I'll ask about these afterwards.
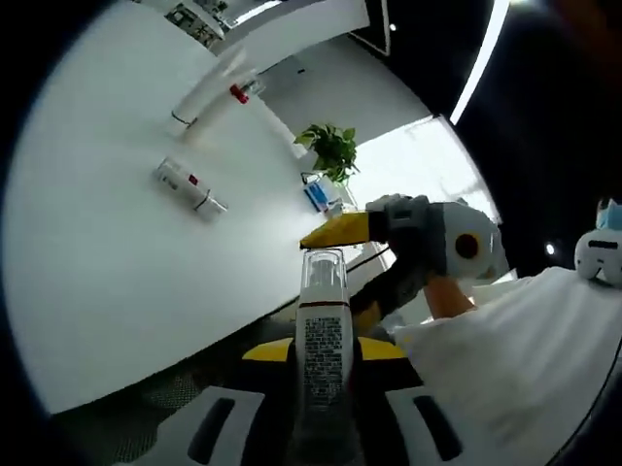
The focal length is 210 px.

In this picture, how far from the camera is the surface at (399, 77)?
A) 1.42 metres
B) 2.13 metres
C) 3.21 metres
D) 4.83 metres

B

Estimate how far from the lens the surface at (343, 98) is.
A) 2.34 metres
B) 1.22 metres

A

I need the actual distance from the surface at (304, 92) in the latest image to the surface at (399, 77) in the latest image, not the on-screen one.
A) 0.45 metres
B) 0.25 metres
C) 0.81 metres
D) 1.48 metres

D

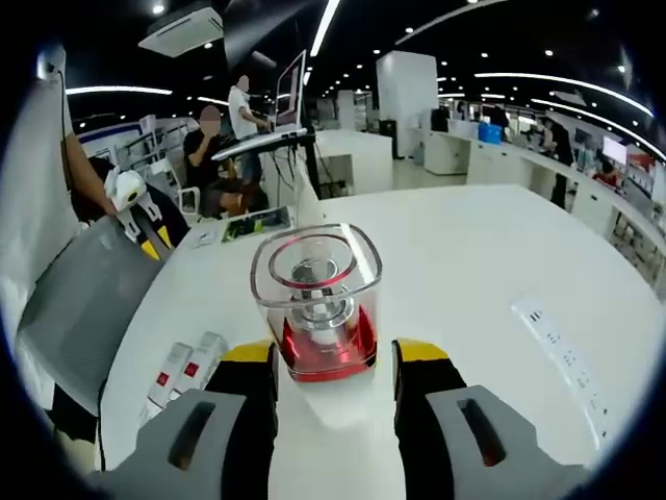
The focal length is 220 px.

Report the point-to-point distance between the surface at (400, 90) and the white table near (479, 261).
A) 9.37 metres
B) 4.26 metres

B

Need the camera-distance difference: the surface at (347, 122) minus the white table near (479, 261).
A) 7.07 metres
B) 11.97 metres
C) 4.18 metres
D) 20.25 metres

C

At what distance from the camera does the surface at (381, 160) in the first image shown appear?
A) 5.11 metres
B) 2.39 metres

B

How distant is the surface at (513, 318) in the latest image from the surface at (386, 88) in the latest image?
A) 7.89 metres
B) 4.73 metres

B

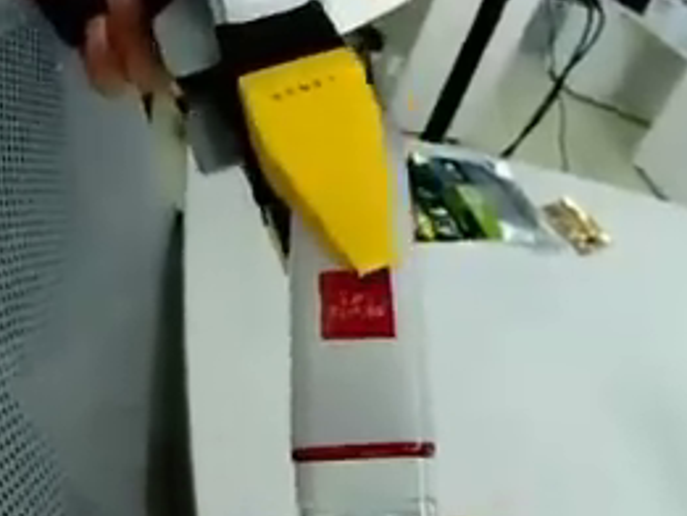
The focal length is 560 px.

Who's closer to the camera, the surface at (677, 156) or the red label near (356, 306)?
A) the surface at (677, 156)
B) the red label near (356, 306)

B

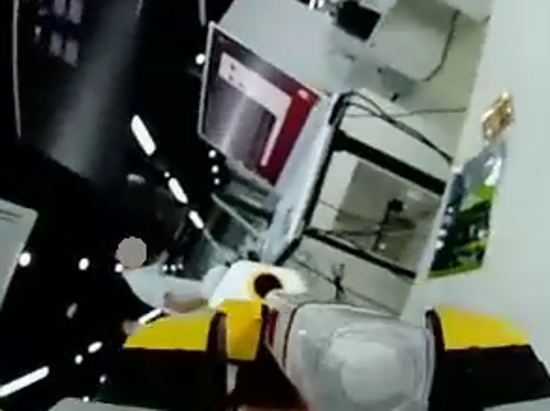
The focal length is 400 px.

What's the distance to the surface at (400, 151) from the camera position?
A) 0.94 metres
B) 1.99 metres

B

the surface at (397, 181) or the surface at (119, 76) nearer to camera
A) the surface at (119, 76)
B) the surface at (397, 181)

A

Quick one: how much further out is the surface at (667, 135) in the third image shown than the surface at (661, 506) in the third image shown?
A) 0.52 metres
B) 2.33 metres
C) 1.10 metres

B

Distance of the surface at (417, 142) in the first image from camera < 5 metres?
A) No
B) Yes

B

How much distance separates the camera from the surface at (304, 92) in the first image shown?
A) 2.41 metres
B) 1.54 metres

A

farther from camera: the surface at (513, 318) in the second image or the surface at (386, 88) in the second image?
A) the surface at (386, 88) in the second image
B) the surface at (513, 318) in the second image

A

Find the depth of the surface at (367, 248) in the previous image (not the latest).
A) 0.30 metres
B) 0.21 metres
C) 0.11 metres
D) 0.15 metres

C

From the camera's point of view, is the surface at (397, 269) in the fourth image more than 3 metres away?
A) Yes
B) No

B

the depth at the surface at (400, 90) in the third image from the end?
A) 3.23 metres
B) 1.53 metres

A

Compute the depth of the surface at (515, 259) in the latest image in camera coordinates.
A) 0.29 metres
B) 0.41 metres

A

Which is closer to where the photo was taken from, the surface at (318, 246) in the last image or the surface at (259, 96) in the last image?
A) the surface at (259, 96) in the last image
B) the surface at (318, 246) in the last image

A

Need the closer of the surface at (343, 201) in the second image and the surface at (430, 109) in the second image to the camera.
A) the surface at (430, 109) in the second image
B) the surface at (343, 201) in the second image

B

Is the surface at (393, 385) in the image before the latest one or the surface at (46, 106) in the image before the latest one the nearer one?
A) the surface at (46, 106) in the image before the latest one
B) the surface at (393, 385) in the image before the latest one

B

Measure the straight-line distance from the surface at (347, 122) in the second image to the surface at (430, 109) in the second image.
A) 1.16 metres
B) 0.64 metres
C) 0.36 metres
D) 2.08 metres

D

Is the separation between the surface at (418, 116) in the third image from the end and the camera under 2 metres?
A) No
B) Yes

A

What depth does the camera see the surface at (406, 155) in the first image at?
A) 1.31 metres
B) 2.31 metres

B

